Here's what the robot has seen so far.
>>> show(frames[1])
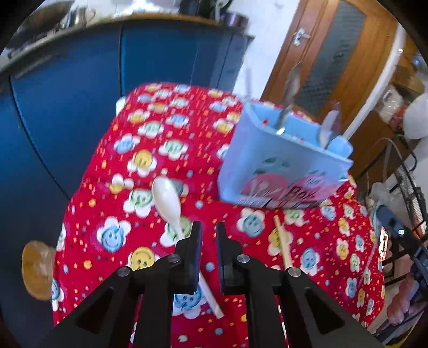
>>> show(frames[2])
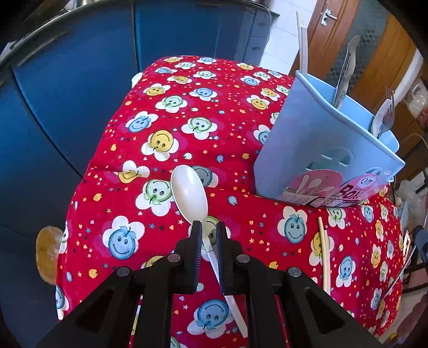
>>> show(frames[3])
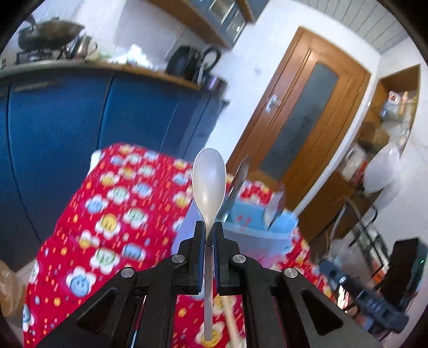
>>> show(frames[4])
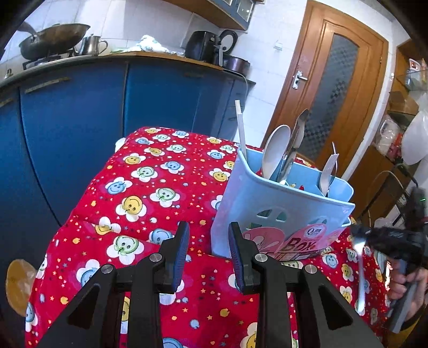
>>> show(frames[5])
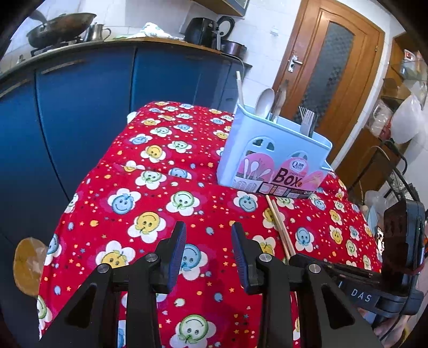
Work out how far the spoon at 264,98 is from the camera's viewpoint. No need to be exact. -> Roughly 21 cm.
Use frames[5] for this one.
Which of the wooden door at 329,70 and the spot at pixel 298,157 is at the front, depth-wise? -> I'd say the spot at pixel 298,157.
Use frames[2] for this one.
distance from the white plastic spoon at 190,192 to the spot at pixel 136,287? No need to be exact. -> About 9 cm apart.
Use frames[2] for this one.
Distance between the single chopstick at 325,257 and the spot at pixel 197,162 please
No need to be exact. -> Around 17 cm.
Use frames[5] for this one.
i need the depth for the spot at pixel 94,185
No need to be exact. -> Maybe 18 cm.
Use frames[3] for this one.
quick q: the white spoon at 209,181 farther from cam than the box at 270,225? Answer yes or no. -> no
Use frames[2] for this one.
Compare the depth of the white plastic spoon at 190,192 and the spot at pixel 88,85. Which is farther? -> Probably the spot at pixel 88,85.
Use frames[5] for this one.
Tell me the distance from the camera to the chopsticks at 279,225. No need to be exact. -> The depth is 20 cm.
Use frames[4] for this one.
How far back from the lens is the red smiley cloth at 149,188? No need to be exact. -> It's 23 cm away.
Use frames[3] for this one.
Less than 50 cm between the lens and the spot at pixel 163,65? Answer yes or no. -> no
